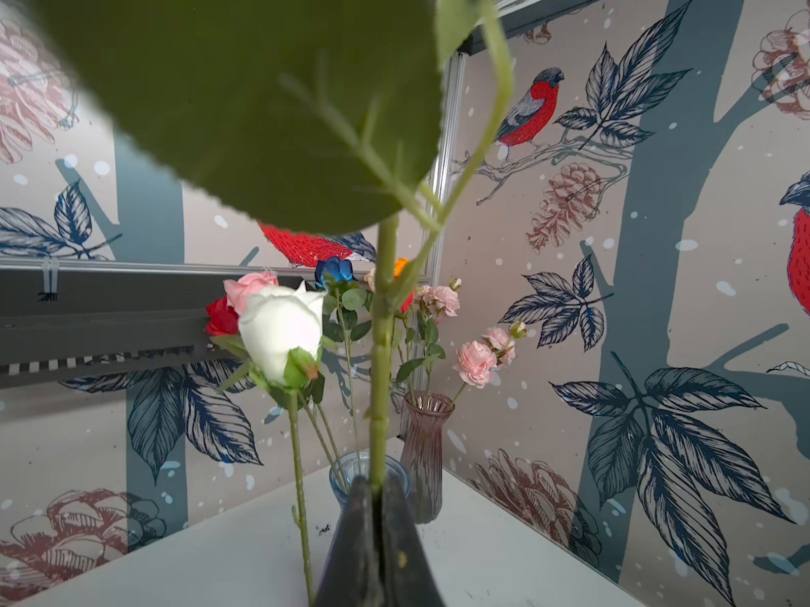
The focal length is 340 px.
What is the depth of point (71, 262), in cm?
42.1
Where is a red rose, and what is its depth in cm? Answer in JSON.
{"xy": [221, 314], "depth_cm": 38.4}
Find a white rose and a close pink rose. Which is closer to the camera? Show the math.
White rose: pixel (279, 323), depth ≈ 19.5 cm
Close pink rose: pixel (475, 365), depth ≈ 58.1 cm
Comparison: 19.5 < 58.1
Closer: white rose
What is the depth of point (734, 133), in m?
0.49
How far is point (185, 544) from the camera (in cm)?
55.8
